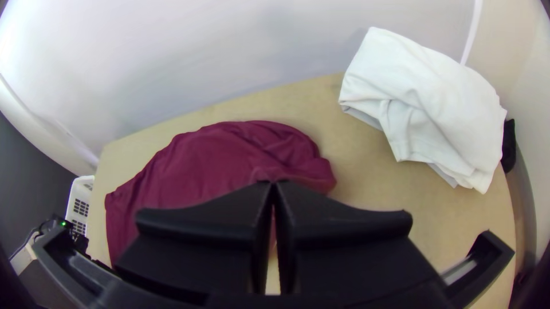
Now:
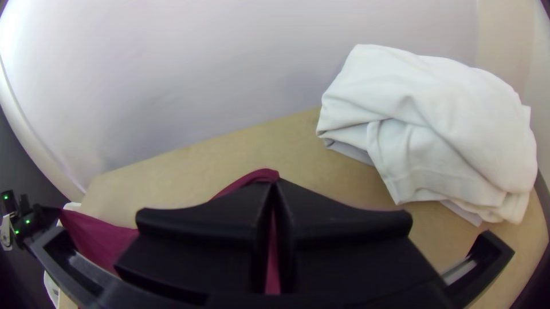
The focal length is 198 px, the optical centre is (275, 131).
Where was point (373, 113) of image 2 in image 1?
[385, 94]
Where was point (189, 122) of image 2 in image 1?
[208, 83]
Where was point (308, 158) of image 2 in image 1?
[328, 120]
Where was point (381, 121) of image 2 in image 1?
[390, 100]
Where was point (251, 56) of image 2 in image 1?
[274, 25]
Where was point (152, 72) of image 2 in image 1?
[172, 39]
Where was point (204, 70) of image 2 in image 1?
[227, 36]
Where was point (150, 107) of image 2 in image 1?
[168, 72]
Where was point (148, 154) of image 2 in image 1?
[162, 115]
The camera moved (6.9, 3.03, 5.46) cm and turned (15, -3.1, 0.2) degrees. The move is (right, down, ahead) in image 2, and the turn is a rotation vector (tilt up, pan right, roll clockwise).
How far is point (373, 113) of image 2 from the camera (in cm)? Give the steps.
In image 1: (385, 94)
Lens distortion: too large to triangulate
Depth by eye ~ 19.3 cm
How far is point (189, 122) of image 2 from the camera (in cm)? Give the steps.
In image 1: (208, 83)
Lens distortion: too large to triangulate
Depth by eye ~ 49.1 cm
